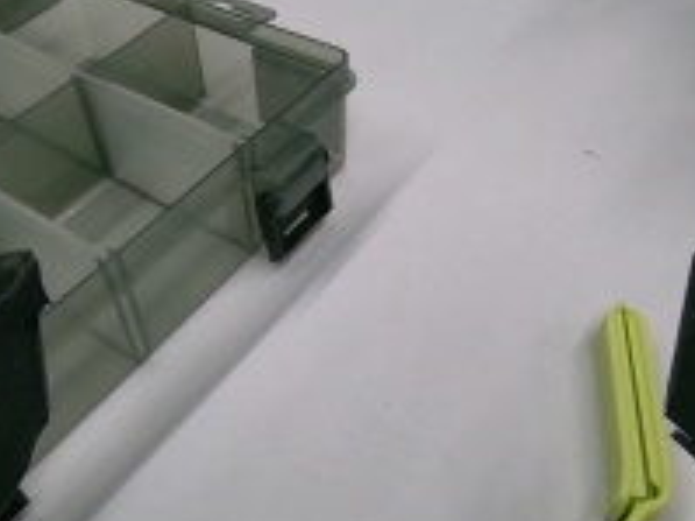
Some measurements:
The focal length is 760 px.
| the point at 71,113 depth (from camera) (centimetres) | 22.3 |
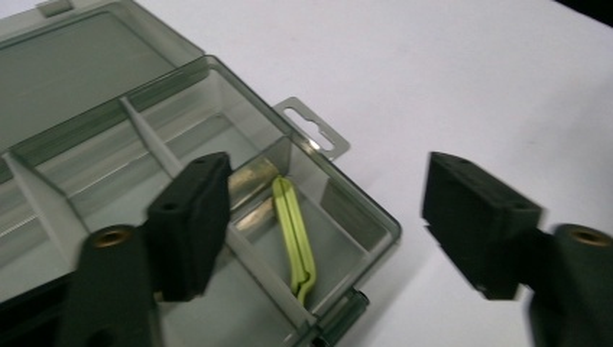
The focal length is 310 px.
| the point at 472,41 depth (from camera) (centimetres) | 25.8 |
